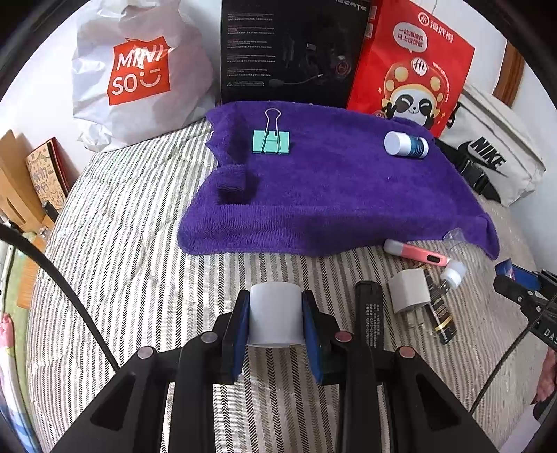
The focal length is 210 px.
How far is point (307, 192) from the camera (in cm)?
20.3
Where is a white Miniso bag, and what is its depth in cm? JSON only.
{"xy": [138, 92], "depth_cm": 17.0}
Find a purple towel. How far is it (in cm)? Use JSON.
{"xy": [337, 194], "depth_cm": 20.5}
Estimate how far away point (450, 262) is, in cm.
15.7
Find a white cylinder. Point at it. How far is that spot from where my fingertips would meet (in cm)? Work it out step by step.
Where the fingertips would meet: at (274, 297), depth ≈ 13.1 cm
White cylinder: at (275, 302), depth ≈ 10.0 cm
Forward = object depth − fingertip depth = 10.0 − 13.1 = -3.1 cm
Right of the fingertips ≈ 0.1 cm
Down from the fingertips ≈ -0.5 cm
Straight-line distance = √(forward² + right² + down²) = √((-3.1)² + 0.1² + (-0.5)²) = 3.1 cm
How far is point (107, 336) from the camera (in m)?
0.117
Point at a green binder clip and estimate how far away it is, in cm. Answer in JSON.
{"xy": [267, 142], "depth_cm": 22.7}
